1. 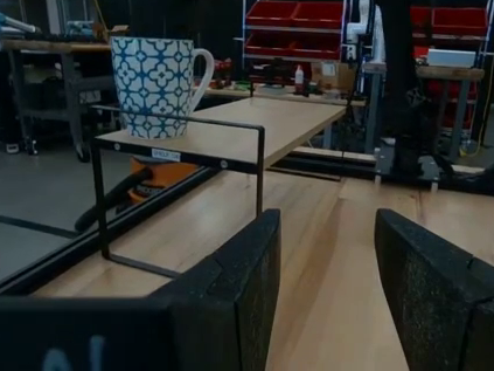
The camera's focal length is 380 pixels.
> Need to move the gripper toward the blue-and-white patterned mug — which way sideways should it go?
left
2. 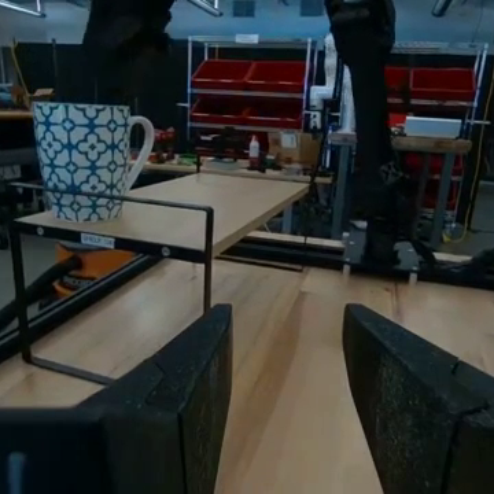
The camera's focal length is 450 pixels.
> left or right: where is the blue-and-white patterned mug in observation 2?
left
